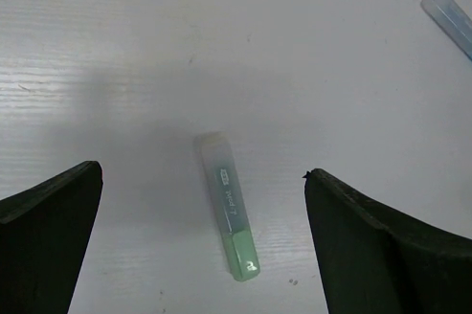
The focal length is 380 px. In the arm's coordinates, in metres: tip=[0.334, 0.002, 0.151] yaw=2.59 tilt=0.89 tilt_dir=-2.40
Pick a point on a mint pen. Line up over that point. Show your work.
Mint pen: pixel (228, 207)
Spot straight below the gripper: (149, 146)
Offset right in the picture: about 0.060 m
Offset up in the picture: about -0.049 m
Picture right, in the arm's axes = (cos(yaw), sin(yaw)) = (cos(2.59), sin(2.59)) = (-0.852, 0.524)
Picture up, in the arm's axes = (-sin(yaw), cos(yaw)) = (-0.524, -0.852)
Move = offset right * picture right + offset up * picture up = 0.060 * (-0.852, 0.524) + (-0.049) * (-0.524, -0.852) = (-0.025, 0.073) m
New position = tip + move = (0.334, 0.002) + (-0.025, 0.073) = (0.309, 0.075) m
Distance to move = sqrt((-0.025)^2 + 0.073^2) = 0.077 m
Lined up already (within 0.02 m)? 0.077 >= 0.02, so no
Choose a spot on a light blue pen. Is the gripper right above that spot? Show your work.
Light blue pen: pixel (465, 31)
Spot straight below the gripper: (149, 146)
Offset right in the picture: about 0.295 m
Offset up in the picture: about 0.105 m
Picture right, in the arm's axes = (cos(yaw), sin(yaw)) = (cos(2.59), sin(2.59)) = (-0.852, 0.524)
Picture up, in the arm's axes = (-sin(yaw), cos(yaw)) = (-0.524, -0.852)
Move = offset right * picture right + offset up * picture up = 0.295 * (-0.852, 0.524) + 0.105 * (-0.524, -0.852) = (-0.306, 0.065) m
New position = tip + move = (0.334, 0.002) + (-0.306, 0.065) = (0.028, 0.067) m
Distance to move = sqrt((-0.306)^2 + 0.065^2) = 0.313 m
Lined up (within 0.02 m)? 0.313 >= 0.02, so no
